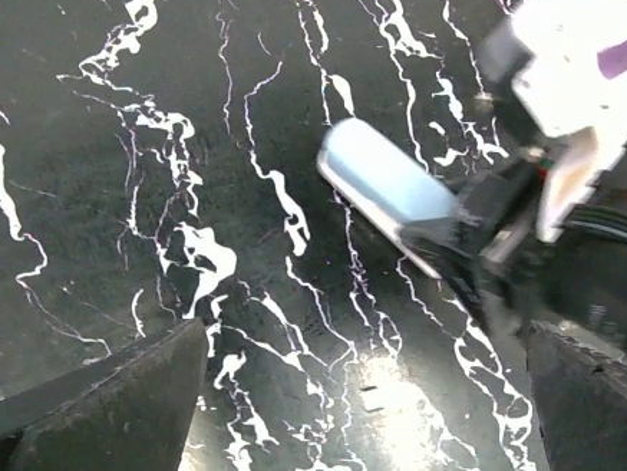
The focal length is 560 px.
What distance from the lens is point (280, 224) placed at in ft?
1.096

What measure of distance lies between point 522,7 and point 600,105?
32 millimetres

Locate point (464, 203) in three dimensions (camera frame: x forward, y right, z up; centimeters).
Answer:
(19.6, 5.4, 1.1)

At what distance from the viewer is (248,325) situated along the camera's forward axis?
1.059 feet

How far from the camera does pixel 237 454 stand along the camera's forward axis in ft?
1.022

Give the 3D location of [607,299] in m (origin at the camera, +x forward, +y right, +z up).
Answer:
(0.185, 0.102, -0.022)

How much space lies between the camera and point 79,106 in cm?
32.6

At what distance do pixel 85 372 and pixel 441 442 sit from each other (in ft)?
0.899

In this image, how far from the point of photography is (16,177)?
1.036 ft

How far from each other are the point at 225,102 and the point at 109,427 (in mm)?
267

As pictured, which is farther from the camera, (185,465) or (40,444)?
(185,465)

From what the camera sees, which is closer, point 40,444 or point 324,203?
point 40,444

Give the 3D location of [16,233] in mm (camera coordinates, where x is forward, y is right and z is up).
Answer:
(312, -157, 1)

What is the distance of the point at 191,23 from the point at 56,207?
0.431ft

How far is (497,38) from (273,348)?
0.225 meters

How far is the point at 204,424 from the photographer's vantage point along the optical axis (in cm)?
31.1

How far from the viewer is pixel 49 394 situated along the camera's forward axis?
95 mm

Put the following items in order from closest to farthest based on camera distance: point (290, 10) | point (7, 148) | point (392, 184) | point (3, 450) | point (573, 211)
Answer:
1. point (3, 450)
2. point (573, 211)
3. point (392, 184)
4. point (7, 148)
5. point (290, 10)

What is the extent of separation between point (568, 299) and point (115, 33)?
28.5cm

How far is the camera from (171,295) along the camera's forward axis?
319 mm

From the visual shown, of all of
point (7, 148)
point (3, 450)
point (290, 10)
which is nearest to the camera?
point (3, 450)

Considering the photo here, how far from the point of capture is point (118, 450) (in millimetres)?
101
